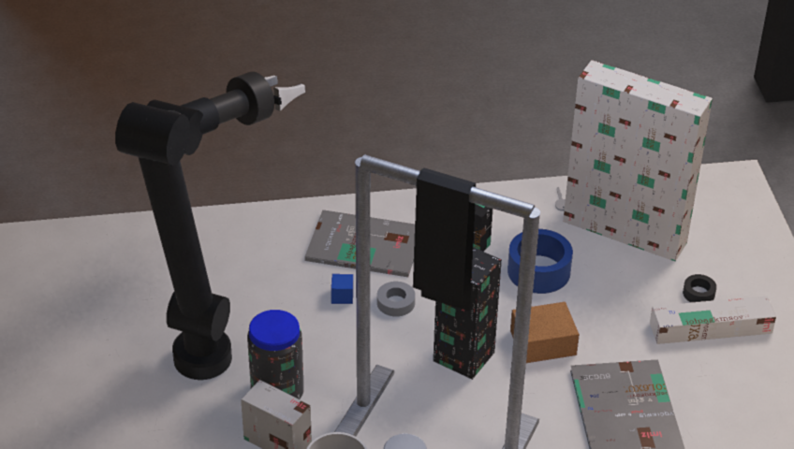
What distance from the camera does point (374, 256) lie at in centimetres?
271.3

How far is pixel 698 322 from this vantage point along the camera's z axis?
8.429 feet

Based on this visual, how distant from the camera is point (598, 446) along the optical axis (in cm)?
241.6

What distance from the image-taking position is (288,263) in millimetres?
2713

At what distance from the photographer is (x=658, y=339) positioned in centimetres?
257.8

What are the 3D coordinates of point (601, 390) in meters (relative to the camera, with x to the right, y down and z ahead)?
(0.307, 0.249, 2.498)

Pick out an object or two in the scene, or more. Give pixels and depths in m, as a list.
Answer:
- box (550, 332): 2.536 m

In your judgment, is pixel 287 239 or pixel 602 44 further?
pixel 602 44

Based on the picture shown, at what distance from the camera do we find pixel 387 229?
9.063ft

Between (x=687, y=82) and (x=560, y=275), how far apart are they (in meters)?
1.59

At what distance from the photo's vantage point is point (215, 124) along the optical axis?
8.195 feet

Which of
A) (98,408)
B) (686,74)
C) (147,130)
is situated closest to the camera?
(147,130)

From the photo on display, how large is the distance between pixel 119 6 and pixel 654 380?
7.460 ft

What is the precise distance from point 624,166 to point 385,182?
1223 mm

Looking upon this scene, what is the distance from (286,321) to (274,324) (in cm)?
1.7

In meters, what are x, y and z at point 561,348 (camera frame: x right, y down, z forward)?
(0.252, 0.190, 2.546)

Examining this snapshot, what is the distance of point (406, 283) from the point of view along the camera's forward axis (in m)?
2.65

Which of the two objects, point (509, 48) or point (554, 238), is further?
point (509, 48)
